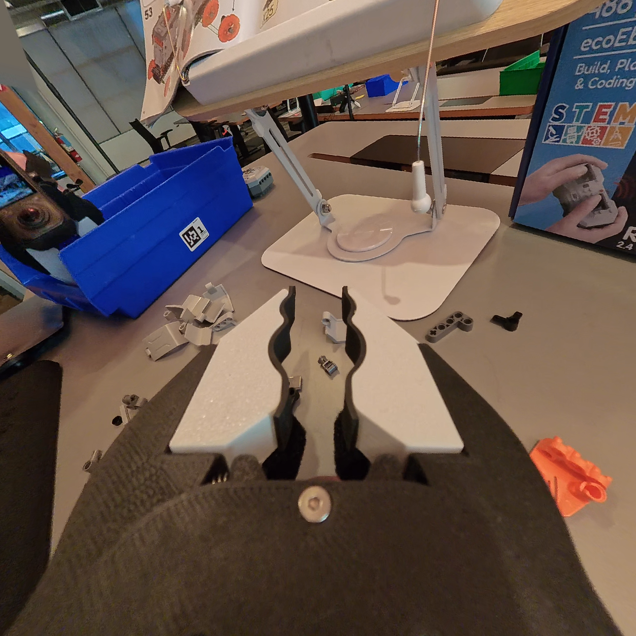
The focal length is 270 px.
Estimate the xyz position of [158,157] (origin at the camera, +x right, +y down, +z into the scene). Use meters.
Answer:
(-0.283, -0.286, 0.484)

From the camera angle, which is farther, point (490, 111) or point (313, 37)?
point (490, 111)

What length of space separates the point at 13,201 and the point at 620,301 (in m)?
0.494

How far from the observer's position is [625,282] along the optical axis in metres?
0.185

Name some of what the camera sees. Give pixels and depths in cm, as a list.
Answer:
- grey table (521,360): 17.2 cm
- black pin (507,321): 18.4 cm
- blue box (584,131): 17.8 cm
- bin (152,236): 32.4 cm
- grey beam (449,326): 19.4 cm
- small grey connector (327,365): 20.4 cm

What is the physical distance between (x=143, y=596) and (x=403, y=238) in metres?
0.296

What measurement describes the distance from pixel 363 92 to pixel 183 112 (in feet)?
9.228

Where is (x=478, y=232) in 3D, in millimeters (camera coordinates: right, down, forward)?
(152, -81, 257)

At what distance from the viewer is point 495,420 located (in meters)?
0.069

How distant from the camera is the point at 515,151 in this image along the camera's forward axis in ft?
1.117

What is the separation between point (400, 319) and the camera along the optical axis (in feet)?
0.714

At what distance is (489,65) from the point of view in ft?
5.787

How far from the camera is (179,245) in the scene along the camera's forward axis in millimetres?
360

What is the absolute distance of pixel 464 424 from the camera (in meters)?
0.068

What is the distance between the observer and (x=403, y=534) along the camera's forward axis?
0.151 feet

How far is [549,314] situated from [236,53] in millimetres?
267

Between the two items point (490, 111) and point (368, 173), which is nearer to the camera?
point (368, 173)

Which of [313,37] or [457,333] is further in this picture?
[457,333]
